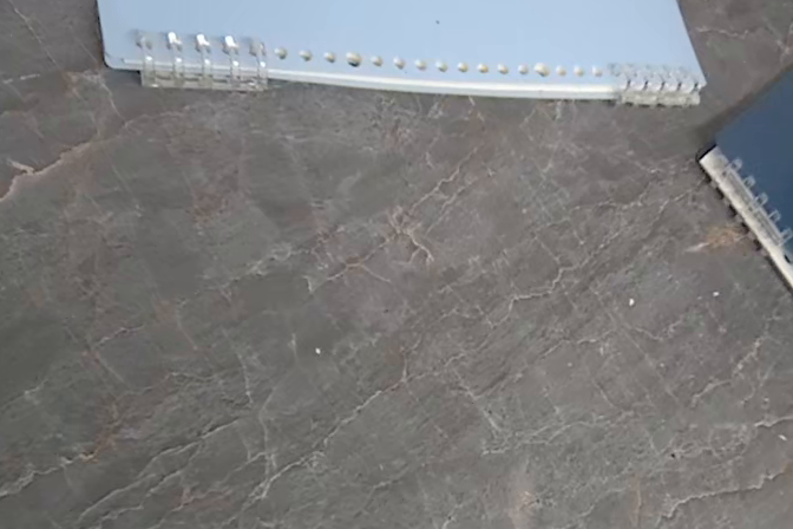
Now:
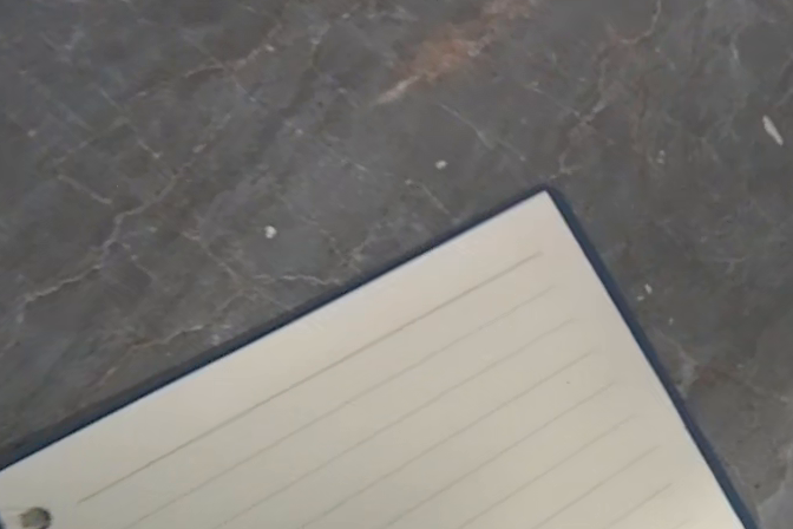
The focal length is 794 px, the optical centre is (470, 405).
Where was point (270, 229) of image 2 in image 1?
[631, 301]
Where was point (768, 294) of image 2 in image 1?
out of view
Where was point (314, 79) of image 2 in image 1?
[659, 228]
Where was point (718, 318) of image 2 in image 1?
out of view
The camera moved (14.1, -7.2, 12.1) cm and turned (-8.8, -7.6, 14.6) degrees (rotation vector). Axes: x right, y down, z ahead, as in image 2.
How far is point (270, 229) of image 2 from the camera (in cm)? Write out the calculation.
In image 1: (631, 301)
Lens distortion: small, but non-square pixels can throw off triangulation
Estimated depth ≈ 19.2 cm
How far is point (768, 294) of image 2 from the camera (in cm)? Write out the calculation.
In image 1: out of view, so can't triangulate
Estimated depth ≈ 21.5 cm
